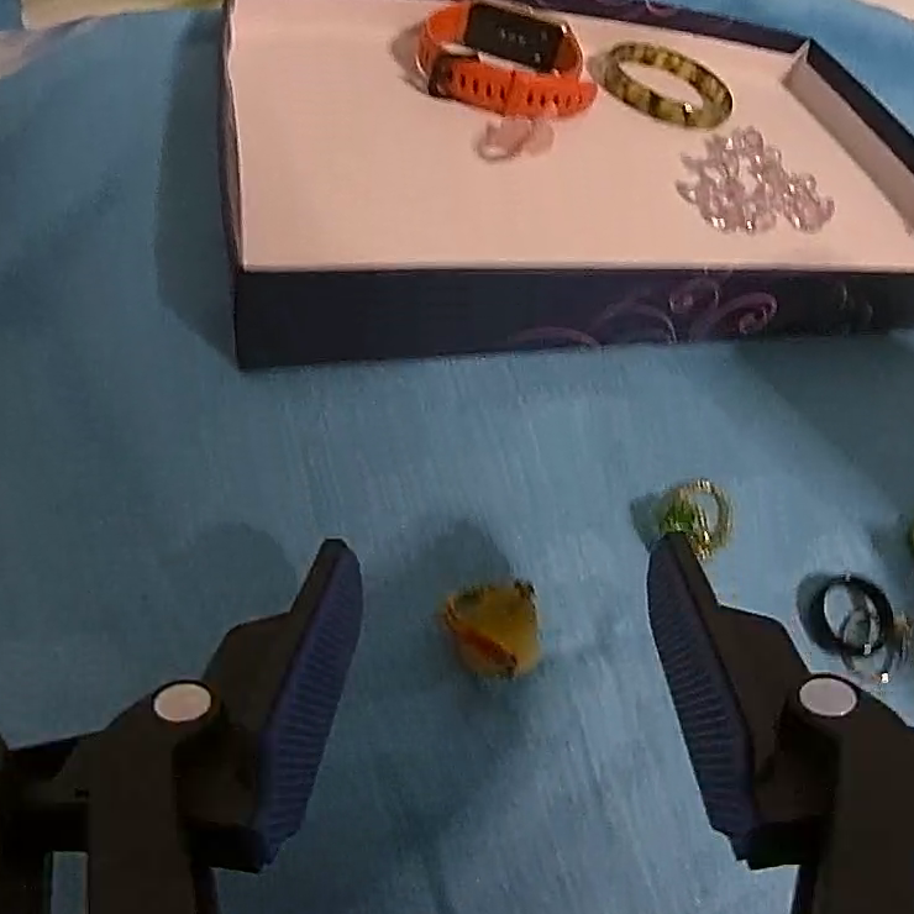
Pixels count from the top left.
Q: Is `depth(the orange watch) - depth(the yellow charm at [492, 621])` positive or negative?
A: positive
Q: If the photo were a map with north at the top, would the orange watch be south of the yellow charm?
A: no
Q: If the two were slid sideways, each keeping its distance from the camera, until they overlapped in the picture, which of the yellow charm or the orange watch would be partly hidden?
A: the orange watch
